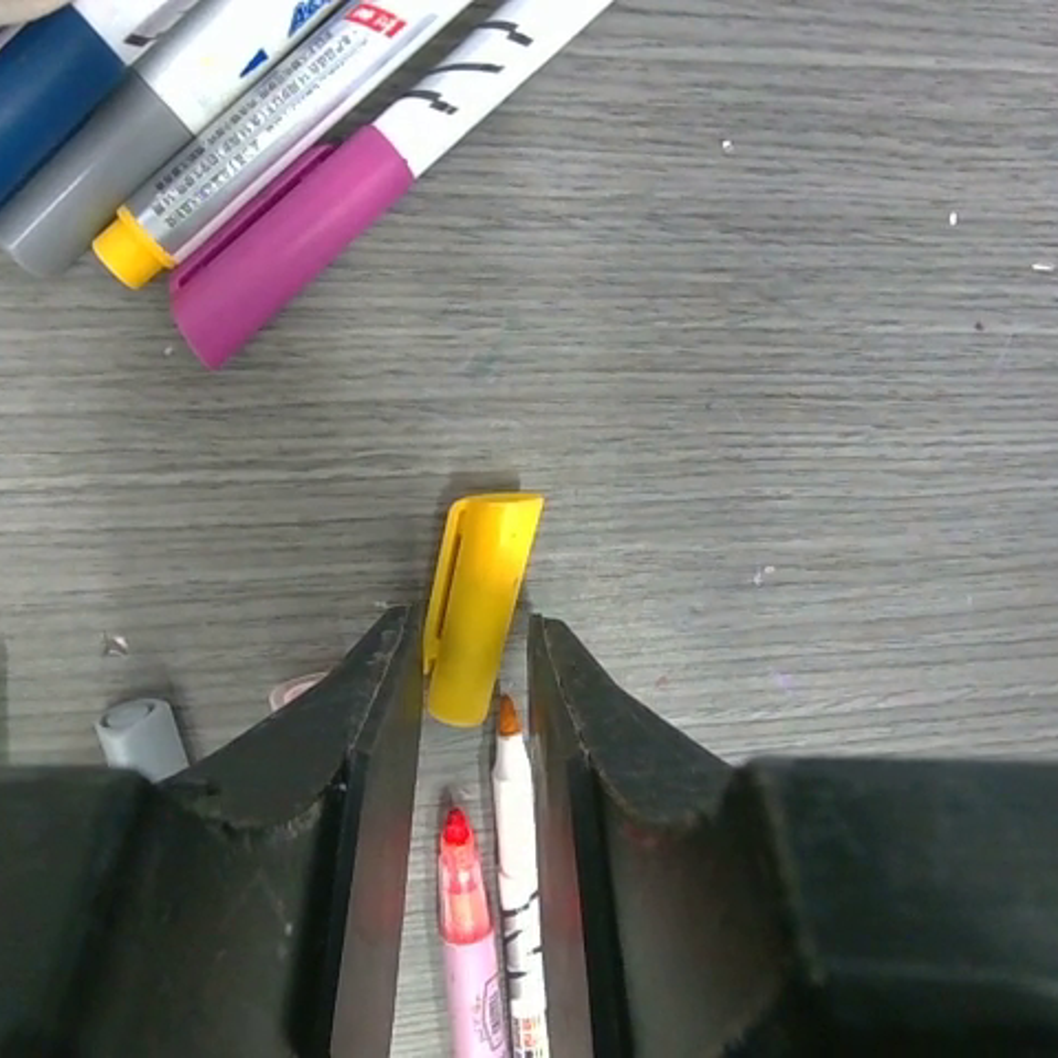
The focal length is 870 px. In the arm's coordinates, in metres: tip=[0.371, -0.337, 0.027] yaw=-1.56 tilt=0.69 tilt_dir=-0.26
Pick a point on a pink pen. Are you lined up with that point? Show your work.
Pink pen: at (466, 924)
Where the gripper would land if lowered vertically: (470, 630)
Error right in the picture ≈ -0.001 m
Error up in the picture ≈ -0.060 m
Picture right, in the arm's axes = (cos(yaw), sin(yaw)) = (cos(-1.56), sin(-1.56)) = (0.011, -1.000)
Picture up, in the arm's axes = (-sin(yaw), cos(yaw)) = (1.000, 0.011)
Move = error right · picture right + error up · picture up = -0.001 · (0.011, -1.000) + (-0.060) · (1.000, 0.011) = (-0.060, 0.000) m
Goal = tip + move = (0.371, -0.337) + (-0.060, 0.000) = (0.311, -0.337) m
Length of the move = √((-0.060)² + 0.000²) = 0.060 m
Lined up (within 0.02 m)? 0.060 ≥ 0.02, so no
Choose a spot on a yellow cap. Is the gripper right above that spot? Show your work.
Yellow cap: at (490, 530)
Where the gripper would land if lowered vertically: (470, 630)
Error right in the picture ≈ 0.002 m
Error up in the picture ≈ 0.018 m
Picture right, in the arm's axes = (cos(yaw), sin(yaw)) = (cos(-1.56), sin(-1.56)) = (0.011, -1.000)
Picture up, in the arm's axes = (-sin(yaw), cos(yaw)) = (1.000, 0.011)
Move = error right · picture right + error up · picture up = 0.002 · (0.011, -1.000) + 0.018 · (1.000, 0.011) = (0.018, -0.002) m
Goal = tip + move = (0.371, -0.337) + (0.018, -0.002) = (0.389, -0.339) m
Length of the move = √(0.018² + (-0.002)²) = 0.018 m
Lined up (within 0.02 m)? 0.018 < 0.02, so yes
